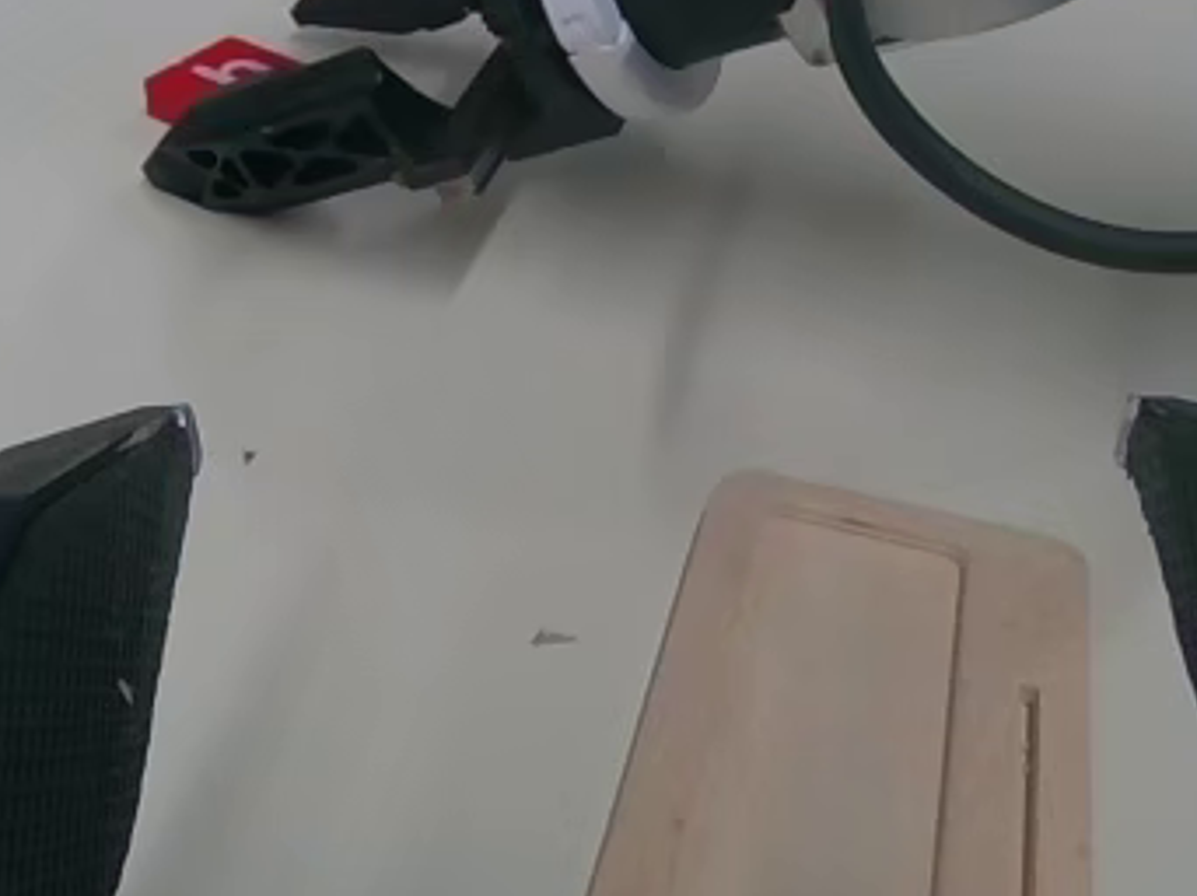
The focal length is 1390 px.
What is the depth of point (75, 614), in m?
0.079
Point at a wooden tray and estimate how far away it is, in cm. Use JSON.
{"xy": [845, 855], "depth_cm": 18.0}
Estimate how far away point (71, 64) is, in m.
0.349
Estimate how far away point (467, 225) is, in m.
0.298
